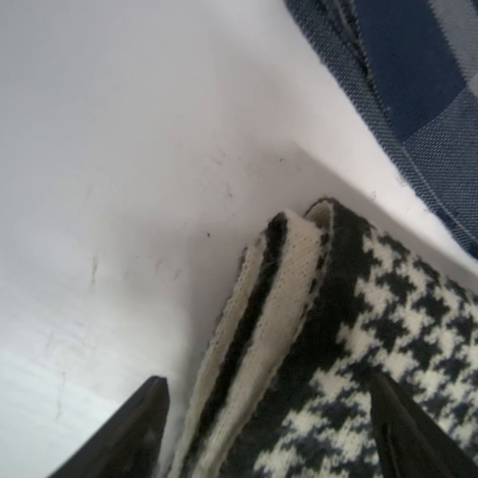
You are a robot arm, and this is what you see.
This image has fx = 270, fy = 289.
the cloth at (384,316) left or right of hand ... Right
